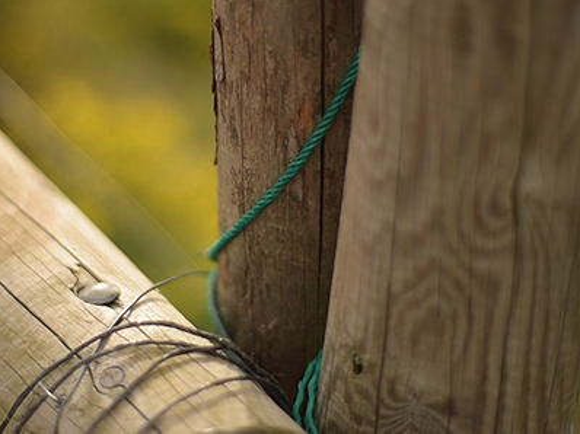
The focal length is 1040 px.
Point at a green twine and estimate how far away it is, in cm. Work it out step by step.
Pixel: (292, 165)
Endpoints: (216, 259), (357, 53)
Apparent size = sqrt((357 - 216)^2 + (259 - 53)^2) = 250 px
True size: about 10.5 cm
Distance = focal length * true size / apparent size = 1040 * 10.5 / 250 = 43.7 cm
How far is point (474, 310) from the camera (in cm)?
35.8
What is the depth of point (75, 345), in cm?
40.6
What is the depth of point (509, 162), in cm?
33.0
